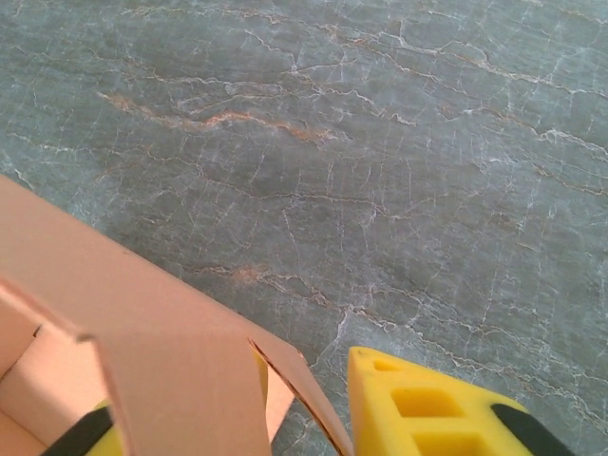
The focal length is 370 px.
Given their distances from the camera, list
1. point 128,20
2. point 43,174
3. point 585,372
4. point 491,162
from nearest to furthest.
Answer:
point 585,372
point 491,162
point 43,174
point 128,20

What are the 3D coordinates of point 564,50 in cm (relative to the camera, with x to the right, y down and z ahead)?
(17.7, -12.0, 25.4)

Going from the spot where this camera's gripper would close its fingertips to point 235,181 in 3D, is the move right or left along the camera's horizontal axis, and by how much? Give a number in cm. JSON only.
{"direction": "left", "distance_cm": 4.7}

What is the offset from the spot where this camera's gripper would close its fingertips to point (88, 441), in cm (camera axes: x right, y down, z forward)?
(-3.3, -0.3, -3.9)

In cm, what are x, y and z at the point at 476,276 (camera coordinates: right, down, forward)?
(9.3, 2.9, 20.4)

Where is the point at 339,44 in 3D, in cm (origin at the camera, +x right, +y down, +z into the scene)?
(2.3, -13.3, 27.3)

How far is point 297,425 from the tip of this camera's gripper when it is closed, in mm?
113

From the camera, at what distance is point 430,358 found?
191 millimetres

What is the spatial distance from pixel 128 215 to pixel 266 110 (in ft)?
0.376

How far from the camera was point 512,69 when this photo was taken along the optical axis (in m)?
0.252

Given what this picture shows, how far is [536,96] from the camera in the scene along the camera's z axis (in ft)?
0.795

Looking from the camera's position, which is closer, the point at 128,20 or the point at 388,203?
the point at 388,203

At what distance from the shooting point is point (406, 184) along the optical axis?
0.228 meters

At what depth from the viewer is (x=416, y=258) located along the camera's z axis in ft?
0.692

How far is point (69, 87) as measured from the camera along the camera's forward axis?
280 mm

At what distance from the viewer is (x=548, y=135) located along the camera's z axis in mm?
232

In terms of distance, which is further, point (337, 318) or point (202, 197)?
point (202, 197)

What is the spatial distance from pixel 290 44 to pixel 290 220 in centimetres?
14.2

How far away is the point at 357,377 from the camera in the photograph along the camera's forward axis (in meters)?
0.080

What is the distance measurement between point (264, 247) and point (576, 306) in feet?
0.565

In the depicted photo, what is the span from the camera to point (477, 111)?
0.242 metres

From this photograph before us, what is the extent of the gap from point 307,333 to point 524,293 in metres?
0.120

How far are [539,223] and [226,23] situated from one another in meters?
0.265

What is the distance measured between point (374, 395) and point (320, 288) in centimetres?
14.2

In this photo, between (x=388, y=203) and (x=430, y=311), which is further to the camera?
(x=388, y=203)

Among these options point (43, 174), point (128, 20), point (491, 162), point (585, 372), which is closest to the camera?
point (585, 372)

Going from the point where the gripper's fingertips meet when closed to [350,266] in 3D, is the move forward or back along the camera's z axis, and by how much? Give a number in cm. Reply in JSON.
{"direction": "forward", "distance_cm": 11.9}
